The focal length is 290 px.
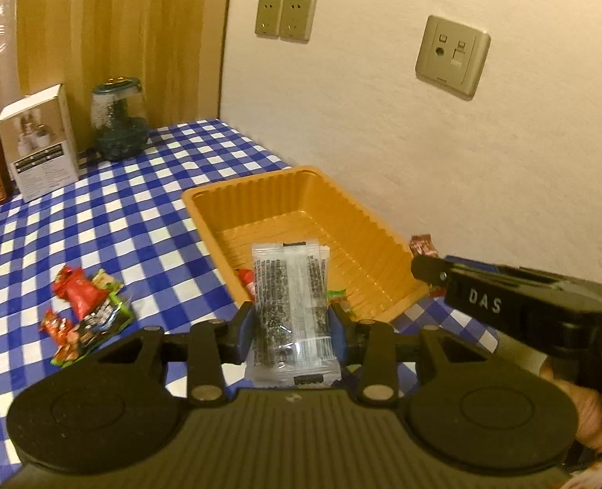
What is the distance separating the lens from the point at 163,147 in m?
0.574

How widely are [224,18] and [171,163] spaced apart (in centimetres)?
40.4

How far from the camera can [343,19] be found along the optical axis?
0.351 meters

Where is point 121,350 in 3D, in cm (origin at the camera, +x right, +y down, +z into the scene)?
(-5.4, 3.3, 7.3)

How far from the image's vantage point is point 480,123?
0.278 m

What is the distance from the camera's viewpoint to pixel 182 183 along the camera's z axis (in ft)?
1.586

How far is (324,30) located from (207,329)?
485 mm

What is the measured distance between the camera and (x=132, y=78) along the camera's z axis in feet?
1.507

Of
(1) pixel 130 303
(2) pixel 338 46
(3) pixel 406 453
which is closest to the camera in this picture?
(3) pixel 406 453

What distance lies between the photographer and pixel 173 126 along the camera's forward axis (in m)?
0.659

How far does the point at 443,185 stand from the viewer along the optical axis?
0.351 meters

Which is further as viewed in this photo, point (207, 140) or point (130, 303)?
point (207, 140)

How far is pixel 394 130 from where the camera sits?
1.233 ft

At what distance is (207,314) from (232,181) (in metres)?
0.186

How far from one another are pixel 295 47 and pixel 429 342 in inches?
21.13

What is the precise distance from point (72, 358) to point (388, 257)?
0.385 metres

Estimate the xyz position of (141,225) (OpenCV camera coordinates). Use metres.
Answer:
(-0.237, -0.027, 0.391)

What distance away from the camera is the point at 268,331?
144mm

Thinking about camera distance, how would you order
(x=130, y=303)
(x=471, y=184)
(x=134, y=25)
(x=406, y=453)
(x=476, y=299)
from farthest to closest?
(x=134, y=25) → (x=471, y=184) → (x=130, y=303) → (x=476, y=299) → (x=406, y=453)

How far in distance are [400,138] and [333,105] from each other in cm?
13.5

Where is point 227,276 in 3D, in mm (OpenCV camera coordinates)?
(-69, 30, 269)

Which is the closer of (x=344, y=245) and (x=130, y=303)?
(x=130, y=303)
